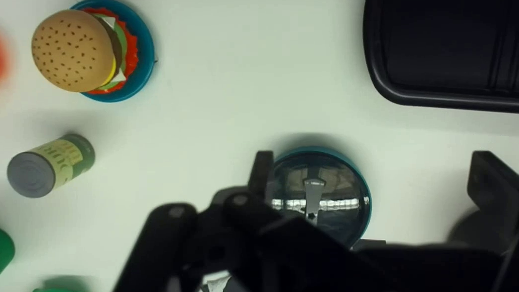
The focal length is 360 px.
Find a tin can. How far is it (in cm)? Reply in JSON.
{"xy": [43, 168], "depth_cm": 31.9}
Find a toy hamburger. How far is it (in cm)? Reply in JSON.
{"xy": [89, 54], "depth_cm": 29.6}
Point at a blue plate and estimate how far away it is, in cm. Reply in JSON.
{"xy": [138, 29], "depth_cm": 34.1}
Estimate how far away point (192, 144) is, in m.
0.37
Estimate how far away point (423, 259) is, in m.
0.09
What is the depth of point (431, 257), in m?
0.09
